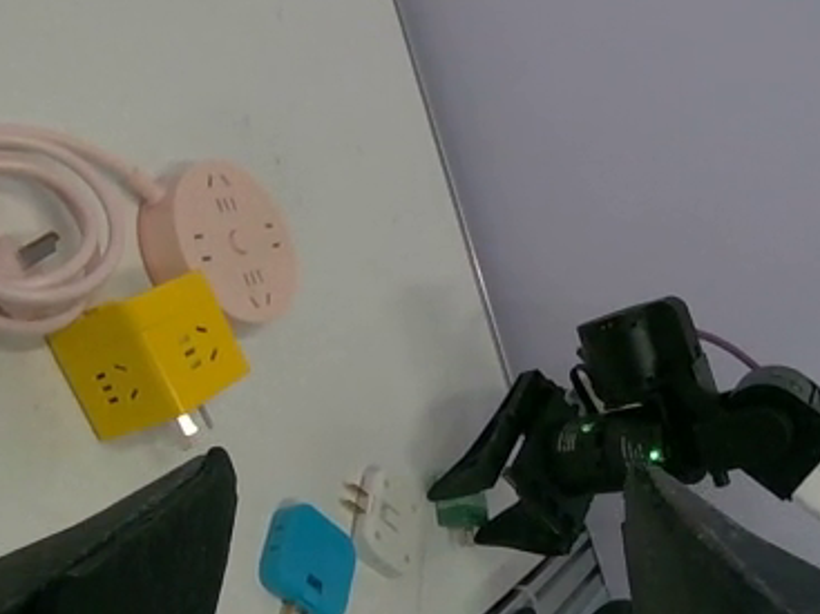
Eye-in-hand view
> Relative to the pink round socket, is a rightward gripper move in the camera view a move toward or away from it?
Away from
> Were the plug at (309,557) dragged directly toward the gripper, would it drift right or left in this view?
Right
